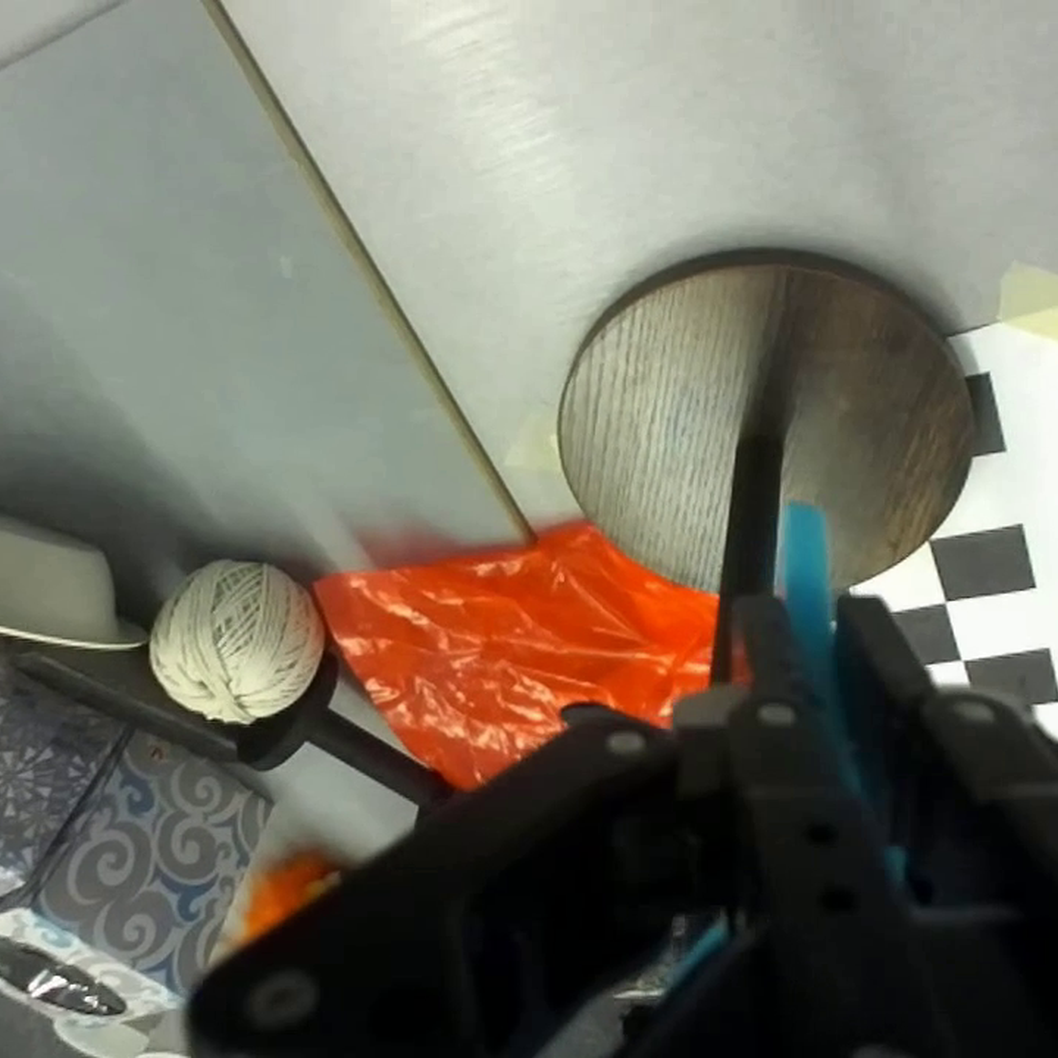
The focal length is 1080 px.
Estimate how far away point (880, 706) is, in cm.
14.2
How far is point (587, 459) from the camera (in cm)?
45.6
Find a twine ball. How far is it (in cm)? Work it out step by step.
Pixel: (240, 637)
Edges: (188, 707), (289, 578)
Size in pixels = sqrt((289 - 188)^2 + (707 - 578)^2) = 164 px
Physical size ≈ 7.9 cm
Distance = focal length * physical size / size in pixels = 1080 * 7.9 / 164 = 52.0 cm
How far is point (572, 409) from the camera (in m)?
0.44
